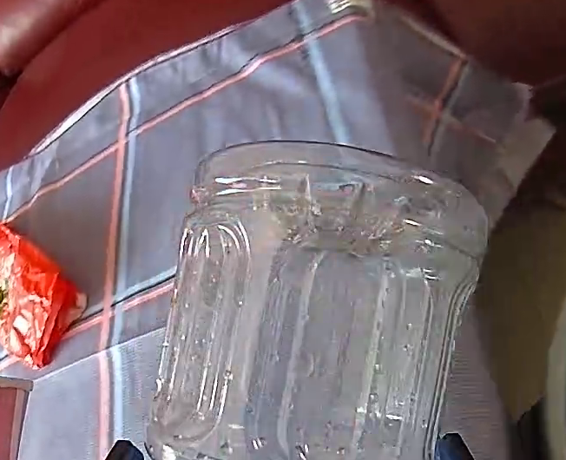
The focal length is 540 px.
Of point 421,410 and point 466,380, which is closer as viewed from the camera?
point 421,410

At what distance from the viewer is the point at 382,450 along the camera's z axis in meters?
0.084

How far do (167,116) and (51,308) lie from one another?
172 mm

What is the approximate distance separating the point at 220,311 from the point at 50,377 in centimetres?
27.9

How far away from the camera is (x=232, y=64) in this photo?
0.397 metres

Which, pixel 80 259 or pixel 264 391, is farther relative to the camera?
pixel 80 259

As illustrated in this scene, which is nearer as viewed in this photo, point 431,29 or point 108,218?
point 108,218

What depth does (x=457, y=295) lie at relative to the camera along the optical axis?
94mm

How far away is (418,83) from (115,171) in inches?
10.06

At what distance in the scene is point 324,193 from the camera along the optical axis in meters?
0.090

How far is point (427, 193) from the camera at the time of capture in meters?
0.091

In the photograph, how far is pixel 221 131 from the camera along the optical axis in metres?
0.360

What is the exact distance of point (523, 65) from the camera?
1.381 feet

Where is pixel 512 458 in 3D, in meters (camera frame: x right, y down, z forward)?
(0.104, 0.100, 0.208)

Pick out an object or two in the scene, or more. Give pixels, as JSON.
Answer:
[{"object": "upturned clear plastic bottle", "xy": [305, 414]}]

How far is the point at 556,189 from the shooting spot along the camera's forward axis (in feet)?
2.257

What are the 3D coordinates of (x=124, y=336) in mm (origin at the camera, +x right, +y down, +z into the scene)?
(-94, 61, 302)

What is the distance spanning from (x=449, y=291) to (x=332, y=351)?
24 millimetres
